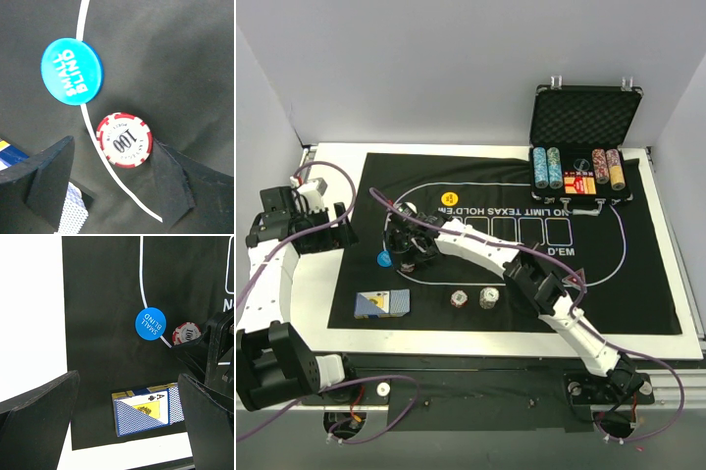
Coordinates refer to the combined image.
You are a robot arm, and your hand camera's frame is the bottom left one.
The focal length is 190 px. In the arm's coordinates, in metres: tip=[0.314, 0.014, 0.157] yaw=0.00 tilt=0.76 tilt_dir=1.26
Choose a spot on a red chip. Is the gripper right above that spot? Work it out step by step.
Red chip: at (186, 333)
Where the gripper would land: (104, 350)
Gap right in the picture ≈ 0.130 m
Gap up in the picture ≈ 0.024 m
Picture right, in the arm's axes = (cos(yaw), sin(yaw)) = (cos(0.00), sin(0.00)) = (1.000, 0.000)
Picture up, in the arm's axes = (-sin(yaw), cos(yaw)) = (0.000, 1.000)
Move = gap right × picture right + gap up × picture up = 0.130 × (1.000, 0.000) + 0.024 × (0.000, 1.000) = (0.130, 0.024) m
Target = tip + move = (0.314, 0.014) + (0.130, 0.024) = (0.444, 0.038) m
Distance to move = √(0.130² + 0.024²) = 0.132 m
Lined up (within 0.02 m)? 0.132 ≥ 0.02, so no
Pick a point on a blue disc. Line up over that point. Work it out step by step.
Blue disc: at (150, 323)
Where the gripper would land: (104, 350)
Gap right in the picture ≈ 0.071 m
Gap up in the picture ≈ 0.039 m
Picture right, in the arm's axes = (cos(yaw), sin(yaw)) = (cos(0.00), sin(0.00)) = (1.000, 0.000)
Picture up, in the arm's axes = (-sin(yaw), cos(yaw)) = (0.000, 1.000)
Move = gap right × picture right + gap up × picture up = 0.071 × (1.000, 0.000) + 0.039 × (0.000, 1.000) = (0.071, 0.039) m
Target = tip + move = (0.314, 0.014) + (0.071, 0.039) = (0.385, 0.053) m
Distance to move = √(0.071² + 0.039²) = 0.081 m
Lined up before the move (within 0.02 m)? 0.081 ≥ 0.02, so no
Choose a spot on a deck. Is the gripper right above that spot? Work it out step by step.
Deck: at (147, 409)
Where the gripper would land: (104, 350)
Gap right in the picture ≈ 0.063 m
Gap up in the picture ≈ -0.094 m
Picture right, in the arm's axes = (cos(yaw), sin(yaw)) = (cos(0.00), sin(0.00)) = (1.000, 0.000)
Picture up, in the arm's axes = (-sin(yaw), cos(yaw)) = (0.000, 1.000)
Move = gap right × picture right + gap up × picture up = 0.063 × (1.000, 0.000) + (-0.094) × (0.000, 1.000) = (0.063, -0.094) m
Target = tip + move = (0.314, 0.014) + (0.063, -0.094) = (0.377, -0.080) m
Distance to move = √(0.063² + (-0.094)²) = 0.113 m
Lined up (within 0.02 m)? 0.113 ≥ 0.02, so no
